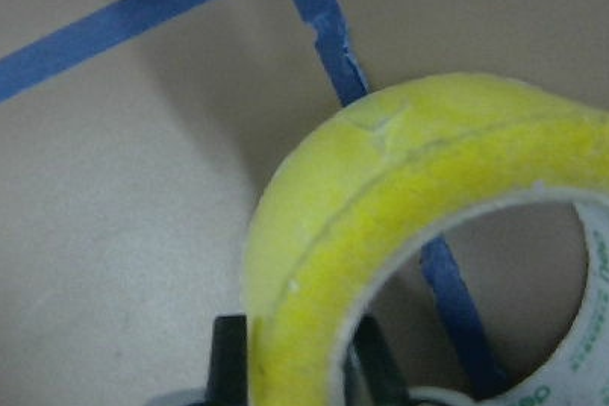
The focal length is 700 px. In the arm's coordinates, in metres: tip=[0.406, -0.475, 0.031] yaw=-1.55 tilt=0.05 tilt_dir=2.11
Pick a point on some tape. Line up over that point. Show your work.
Tape: pixel (437, 152)
Where the gripper would land: (294, 359)
Offset right in the picture: about 0.026 m
Offset up in the picture: about 0.051 m
Picture right, in the arm's axes = (cos(yaw), sin(yaw)) = (cos(-1.55), sin(-1.55)) = (0.021, -1.000)
Picture up, in the arm's axes = (-sin(yaw), cos(yaw)) = (1.000, 0.021)
Move = offset right * picture right + offset up * picture up = 0.026 * (0.021, -1.000) + 0.051 * (1.000, 0.021) = (0.052, -0.025) m
Goal = tip + move = (0.406, -0.475) + (0.052, -0.025) = (0.458, -0.500) m
Distance to move = sqrt(0.052^2 + (-0.025)^2) = 0.058 m
Lined up to begin with (within 0.02 m)? 0.058 >= 0.02, so no
